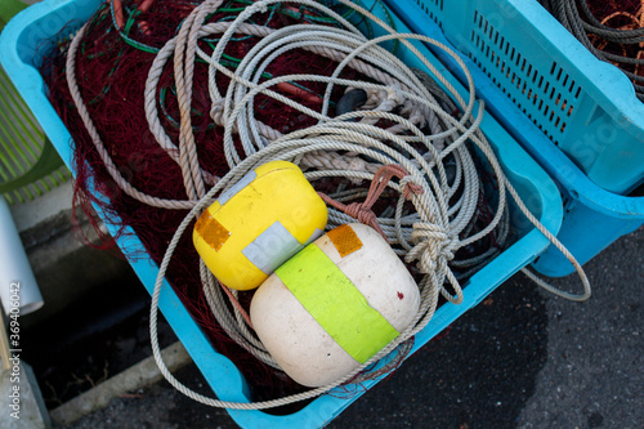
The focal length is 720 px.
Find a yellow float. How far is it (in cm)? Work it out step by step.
Location: (259, 224)
Edges: (208, 267), (309, 183)
Span in pixels = √((309 - 208)² + (267 - 183)²) = 131 px
Real span ≈ 16.0 cm
Depth = focal length × real span / span in pixels = 720 × 16.0 / 131 = 87.9 cm
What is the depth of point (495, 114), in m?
1.123
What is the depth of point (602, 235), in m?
1.090
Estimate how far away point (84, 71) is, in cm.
114.4
